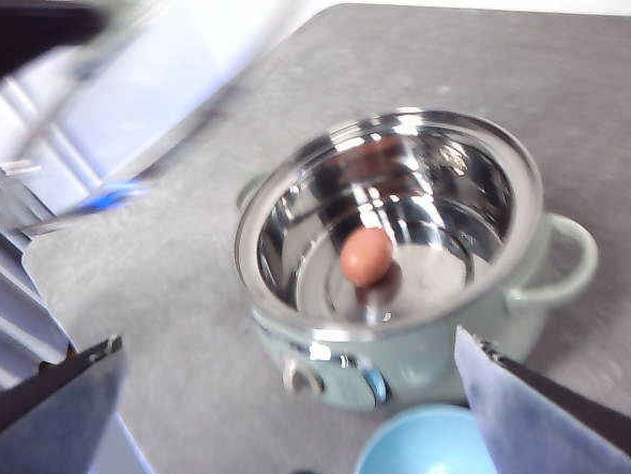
Would the gripper have to move left or right to meet the brown egg seen at column 365, row 258?
right
Along the approach direction, how far must the gripper still advance to reach the brown egg seen at column 365, row 258 (centimetres)? A rough figure will do.
approx. 26 cm
